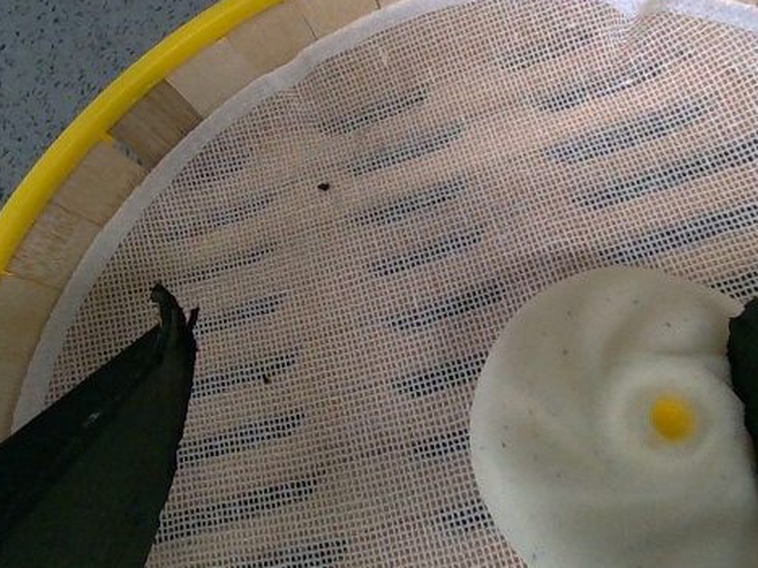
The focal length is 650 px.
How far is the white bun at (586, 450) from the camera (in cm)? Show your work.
True size: about 4.1 cm
Opposite edges: (474, 477), (742, 414)
Apparent size = sqrt((742 - 474)^2 + (477 - 414)^2) = 275 px
Depth = focal length * true size / apparent size = 650 * 4.1 / 275 = 9.7 cm
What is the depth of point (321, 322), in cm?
14.7
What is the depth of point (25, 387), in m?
0.14
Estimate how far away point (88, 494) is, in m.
0.07
